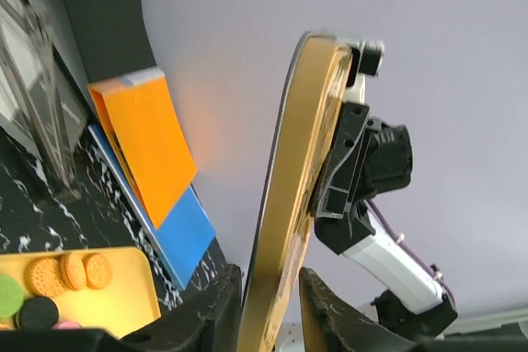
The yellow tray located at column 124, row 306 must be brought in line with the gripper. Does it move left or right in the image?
right
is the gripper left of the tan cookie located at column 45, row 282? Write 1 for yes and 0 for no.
0
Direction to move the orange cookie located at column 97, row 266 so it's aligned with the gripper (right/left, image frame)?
right
